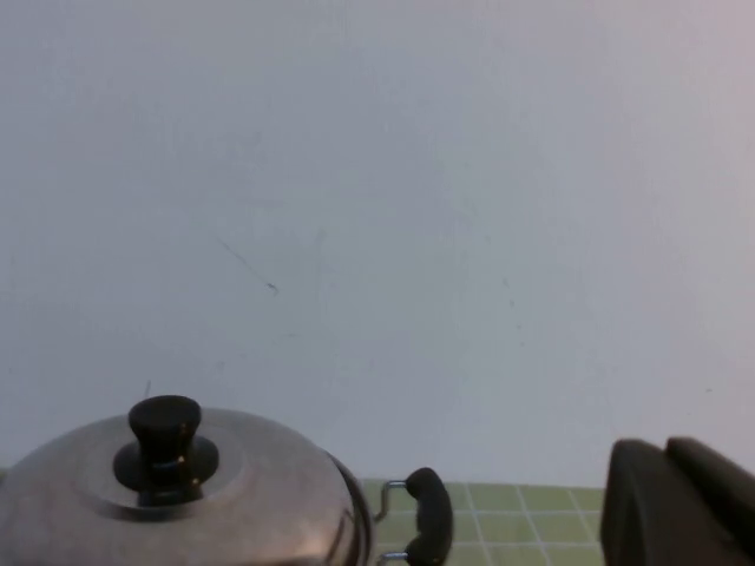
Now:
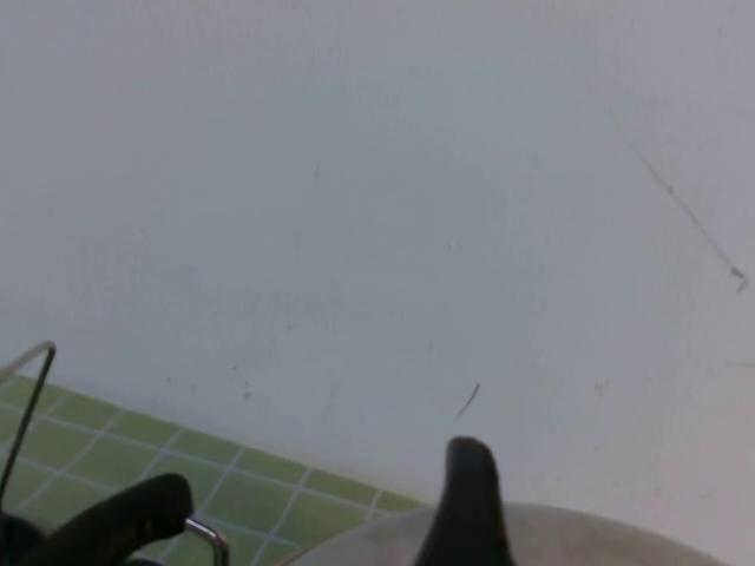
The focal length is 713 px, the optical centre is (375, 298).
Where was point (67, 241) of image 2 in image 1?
out of view
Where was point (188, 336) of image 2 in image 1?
out of view
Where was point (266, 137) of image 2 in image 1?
out of view
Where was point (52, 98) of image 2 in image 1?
out of view
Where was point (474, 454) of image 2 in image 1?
on the gripper
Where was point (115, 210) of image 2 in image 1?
out of view
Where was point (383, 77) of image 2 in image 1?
[49, 190]
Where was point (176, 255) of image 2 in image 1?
out of view
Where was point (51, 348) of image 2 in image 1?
out of view
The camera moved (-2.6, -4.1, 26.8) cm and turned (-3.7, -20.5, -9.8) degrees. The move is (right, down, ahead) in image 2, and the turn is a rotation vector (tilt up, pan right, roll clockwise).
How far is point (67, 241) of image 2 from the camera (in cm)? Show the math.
In image 1: out of view, so can't triangulate
Depth by eye ≈ 45.7 cm
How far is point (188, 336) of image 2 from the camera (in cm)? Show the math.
In image 1: out of view, so can't triangulate
Depth by eye ≈ 46.3 cm
